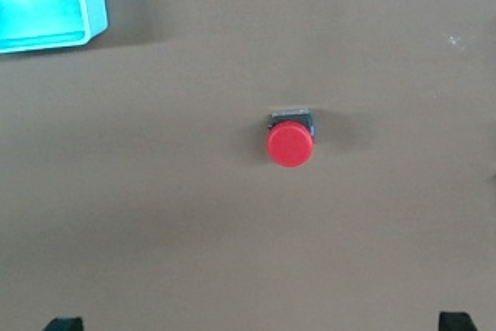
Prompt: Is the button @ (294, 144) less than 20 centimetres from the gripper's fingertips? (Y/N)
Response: N.

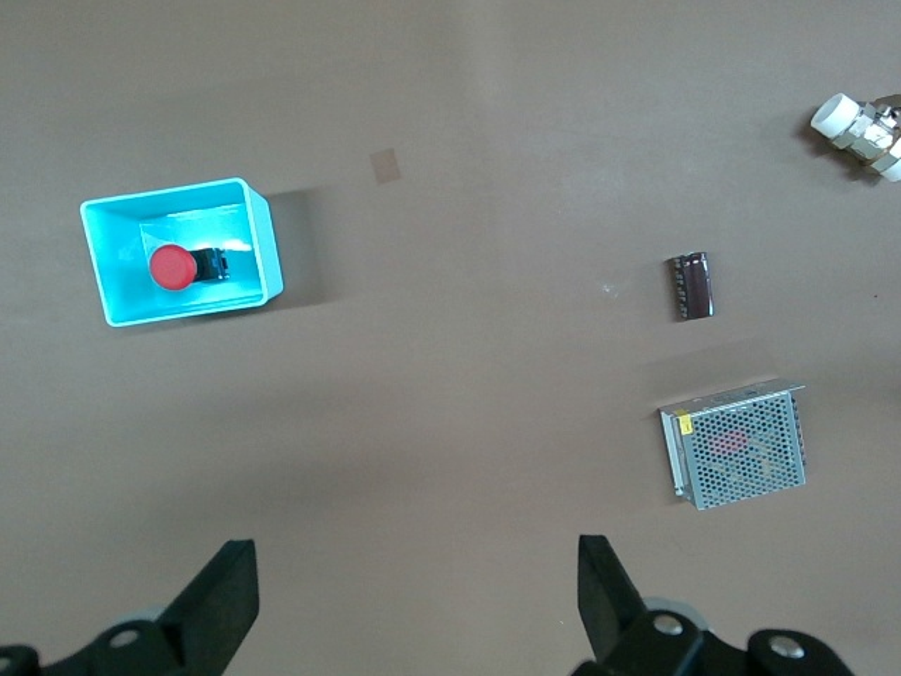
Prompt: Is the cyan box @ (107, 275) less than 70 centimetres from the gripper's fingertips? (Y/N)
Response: Y.

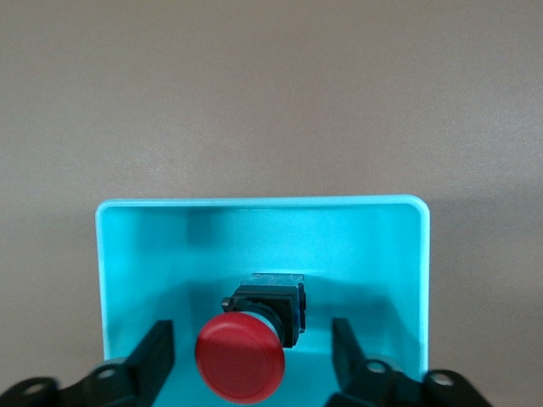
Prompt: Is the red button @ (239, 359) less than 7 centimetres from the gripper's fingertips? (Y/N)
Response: Y.

